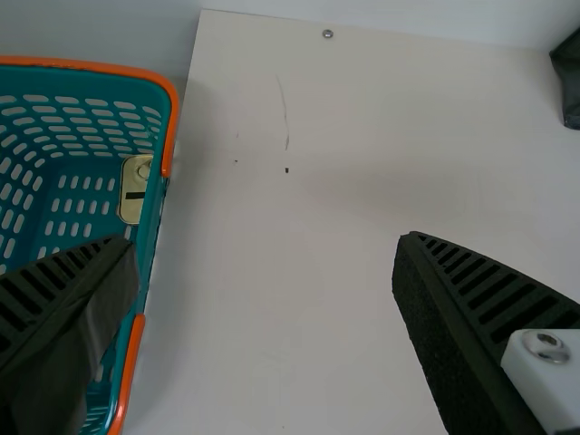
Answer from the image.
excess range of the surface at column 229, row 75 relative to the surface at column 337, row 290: 2.9 inches
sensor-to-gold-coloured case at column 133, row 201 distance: 18.4 inches
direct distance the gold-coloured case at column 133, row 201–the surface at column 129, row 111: 4.7 inches
